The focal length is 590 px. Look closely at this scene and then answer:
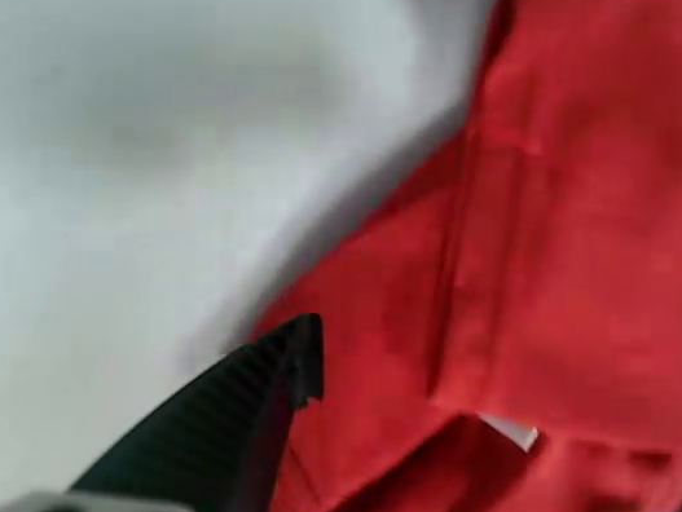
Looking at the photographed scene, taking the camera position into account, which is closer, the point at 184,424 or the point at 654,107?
the point at 184,424

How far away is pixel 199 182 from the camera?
0.178 metres

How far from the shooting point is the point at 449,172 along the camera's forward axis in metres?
0.186

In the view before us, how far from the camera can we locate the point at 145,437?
3.68 inches

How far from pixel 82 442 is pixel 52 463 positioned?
0.048 feet

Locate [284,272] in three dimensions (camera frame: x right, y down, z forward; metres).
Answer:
(-0.019, 0.005, 0.191)

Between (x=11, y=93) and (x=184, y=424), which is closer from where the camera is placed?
(x=184, y=424)

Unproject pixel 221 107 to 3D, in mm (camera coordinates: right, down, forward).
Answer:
(-35, -43, 170)

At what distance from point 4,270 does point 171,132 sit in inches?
2.79

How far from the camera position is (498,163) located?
0.185m

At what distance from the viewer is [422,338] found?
18.7 cm

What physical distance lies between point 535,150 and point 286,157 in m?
0.077

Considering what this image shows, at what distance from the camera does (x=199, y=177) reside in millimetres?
178

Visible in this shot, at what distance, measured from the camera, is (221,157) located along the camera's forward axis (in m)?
0.176

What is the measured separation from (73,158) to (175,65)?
0.042 metres

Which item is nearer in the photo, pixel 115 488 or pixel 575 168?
pixel 115 488

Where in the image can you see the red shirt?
(599, 226)

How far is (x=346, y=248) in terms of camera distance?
7.32 inches
